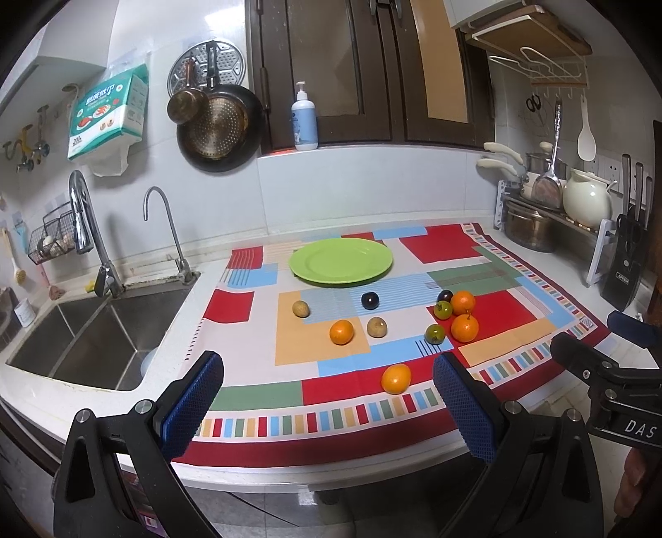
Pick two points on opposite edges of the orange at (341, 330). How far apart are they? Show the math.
Real size ~ 3.4 cm
Opposite edges: (341, 319), (341, 344)
Size in pixels = 344 - 319 = 25 px
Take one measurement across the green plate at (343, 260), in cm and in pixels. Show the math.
Real size ~ 21.6 cm
Opposite edges: (289, 263), (392, 258)
Size in pixels = sqrt((392 - 289)**2 + (263 - 258)**2) = 103 px
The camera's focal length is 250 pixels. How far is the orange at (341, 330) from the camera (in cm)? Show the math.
Depth = focal length * real size / size in pixels = 250 * 3.4 / 25 = 34.0 cm
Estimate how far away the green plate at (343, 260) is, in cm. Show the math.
Depth = focal length * real size / size in pixels = 250 * 21.6 / 103 = 52.4 cm
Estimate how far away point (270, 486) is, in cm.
17.4
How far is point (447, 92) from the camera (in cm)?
55.9
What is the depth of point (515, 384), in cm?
22.9
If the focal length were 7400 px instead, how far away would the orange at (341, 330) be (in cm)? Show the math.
Depth = focal length * real size / size in pixels = 7400 * 3.4 / 25 = 1006.4 cm
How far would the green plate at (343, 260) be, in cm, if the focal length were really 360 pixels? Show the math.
Depth = focal length * real size / size in pixels = 360 * 21.6 / 103 = 75.5 cm
